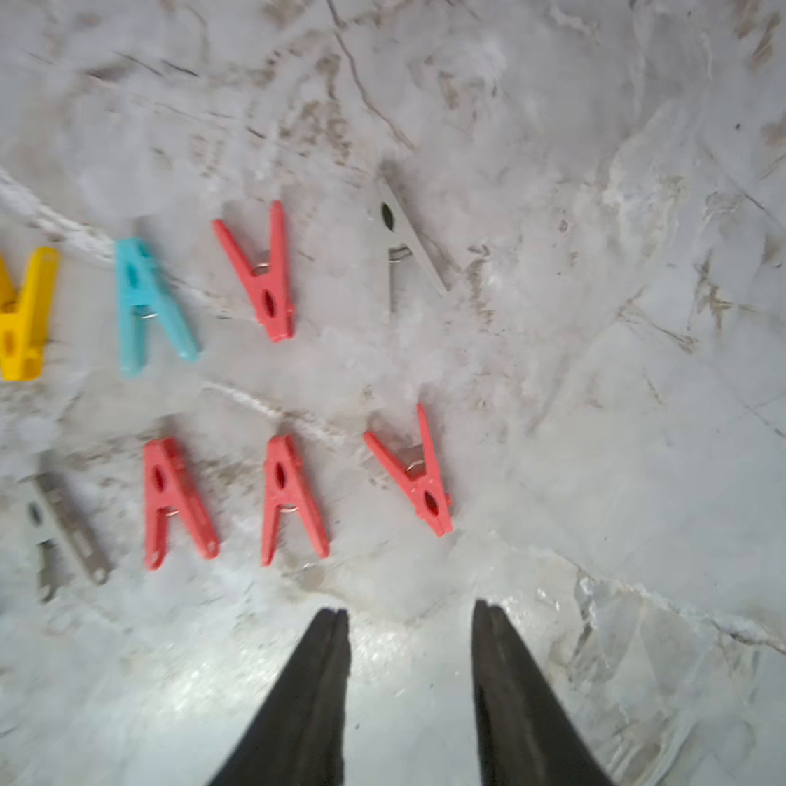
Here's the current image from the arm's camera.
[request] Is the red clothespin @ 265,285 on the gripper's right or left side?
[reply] left
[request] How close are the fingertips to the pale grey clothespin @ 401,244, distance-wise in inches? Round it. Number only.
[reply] 6
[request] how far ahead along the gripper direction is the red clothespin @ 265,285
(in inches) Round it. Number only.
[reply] 5
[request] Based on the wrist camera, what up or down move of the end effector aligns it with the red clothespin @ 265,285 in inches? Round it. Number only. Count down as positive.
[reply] -1
